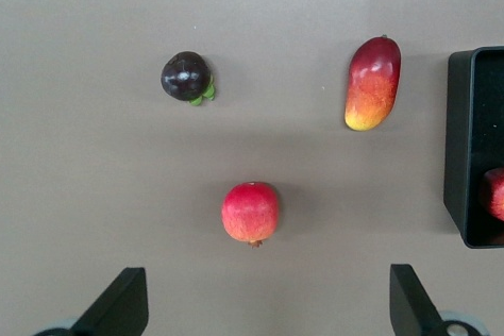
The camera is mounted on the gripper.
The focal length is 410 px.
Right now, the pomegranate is 36.5 centimeters from the gripper tips.
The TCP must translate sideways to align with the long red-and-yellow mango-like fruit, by 10.3 centimeters right.
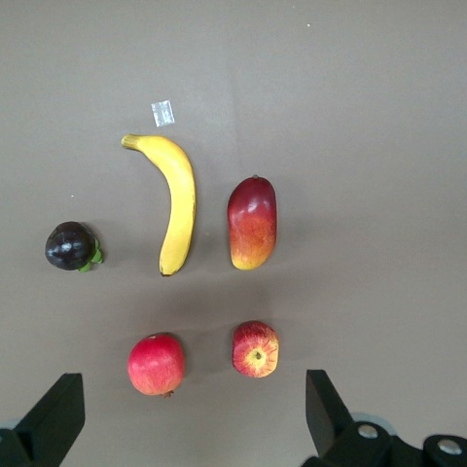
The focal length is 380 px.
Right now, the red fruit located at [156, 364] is 34.5 centimeters from the gripper tips.
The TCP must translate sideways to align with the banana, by 5.4 centimeters left.
